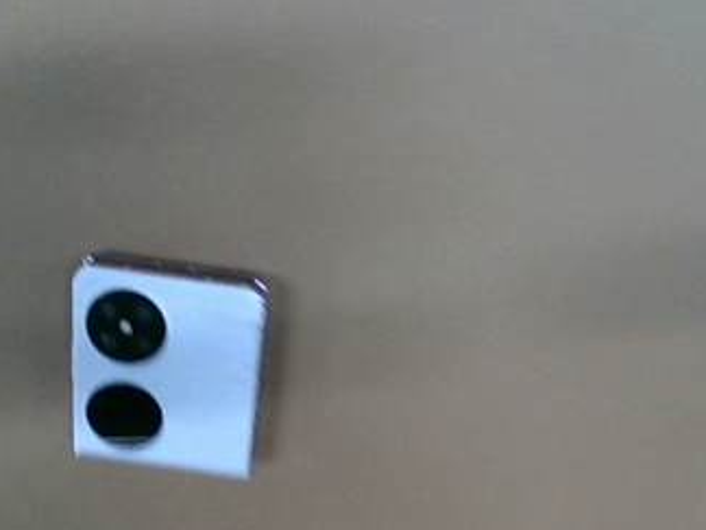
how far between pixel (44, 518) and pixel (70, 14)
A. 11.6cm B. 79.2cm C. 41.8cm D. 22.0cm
D. 22.0cm

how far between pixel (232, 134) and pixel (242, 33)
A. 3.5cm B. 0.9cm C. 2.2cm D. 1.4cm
A. 3.5cm

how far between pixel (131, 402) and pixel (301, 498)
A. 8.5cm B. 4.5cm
A. 8.5cm

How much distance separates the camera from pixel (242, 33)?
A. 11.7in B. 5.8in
A. 11.7in

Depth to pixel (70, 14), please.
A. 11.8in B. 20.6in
A. 11.8in

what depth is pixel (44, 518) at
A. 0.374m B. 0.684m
A. 0.374m

